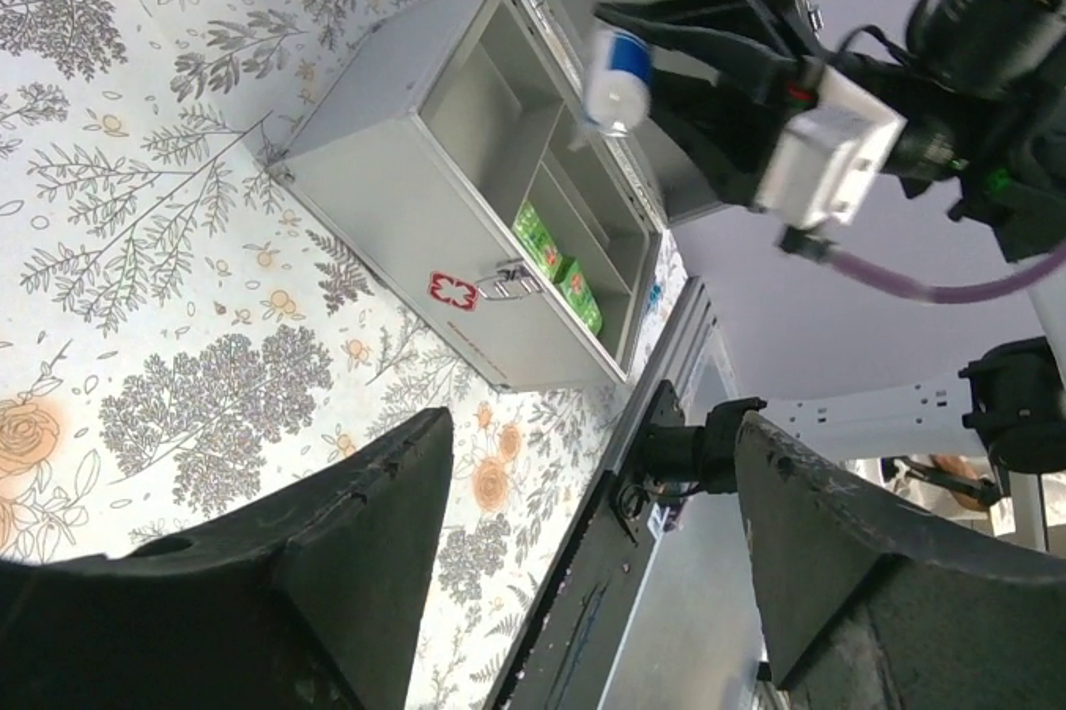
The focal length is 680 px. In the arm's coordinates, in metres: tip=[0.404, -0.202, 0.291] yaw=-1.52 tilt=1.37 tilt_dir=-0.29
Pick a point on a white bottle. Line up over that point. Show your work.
White bottle: pixel (616, 95)
Going straight down, the gripper lands at: (44, 483)
Error right in the picture ≈ 0.109 m
Error up in the picture ≈ 0.179 m
Picture right, in the arm's axes = (cos(yaw), sin(yaw)) = (cos(-1.52), sin(-1.52)) = (0.051, -0.999)
Picture up, in the arm's axes = (-sin(yaw), cos(yaw)) = (0.999, 0.051)
Move = error right × picture right + error up × picture up = 0.109 × (0.051, -0.999) + 0.179 × (0.999, 0.051) = (0.184, -0.100) m
Target = tip + move = (0.404, -0.202) + (0.184, -0.100) = (0.588, -0.302) m
Distance to move = √(0.184² + (-0.100)²) = 0.209 m
Lined up before moving (within 0.02 m)? 0.209 ≥ 0.02, so no
